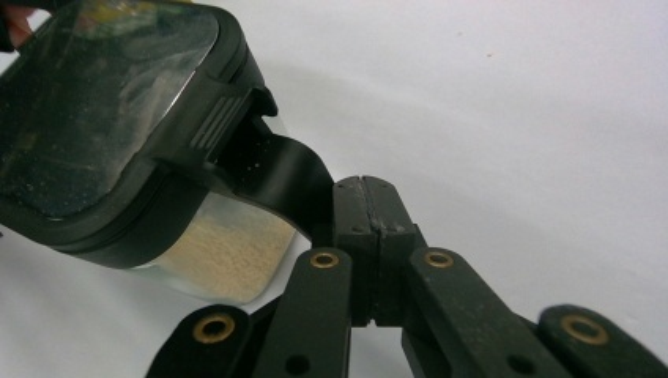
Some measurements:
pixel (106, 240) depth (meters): 0.075
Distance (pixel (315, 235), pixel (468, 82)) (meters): 0.132
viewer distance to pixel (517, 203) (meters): 0.139
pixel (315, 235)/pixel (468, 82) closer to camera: pixel (315, 235)
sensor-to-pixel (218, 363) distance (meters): 0.048
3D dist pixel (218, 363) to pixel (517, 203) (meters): 0.131
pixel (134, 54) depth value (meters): 0.091
